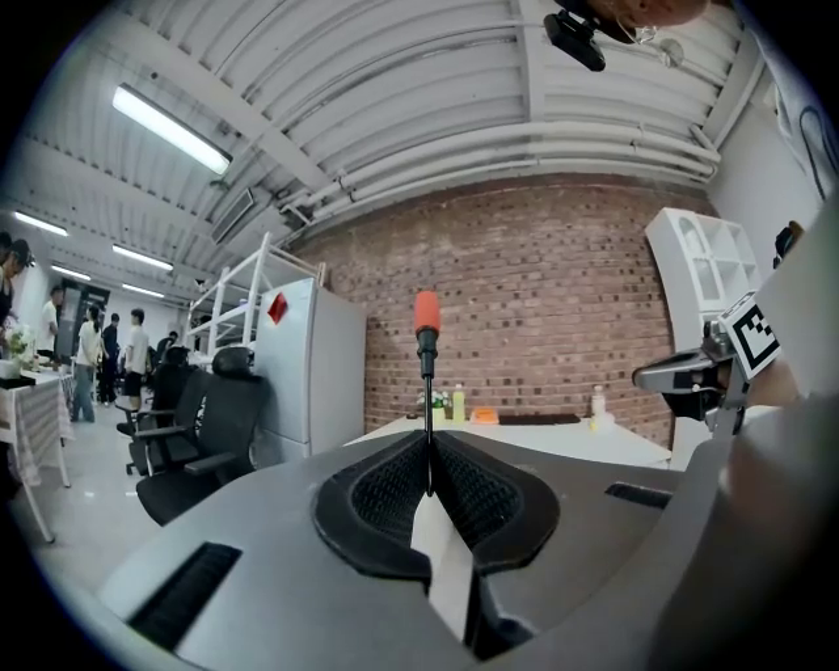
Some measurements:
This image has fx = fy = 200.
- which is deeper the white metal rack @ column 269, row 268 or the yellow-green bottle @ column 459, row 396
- the white metal rack
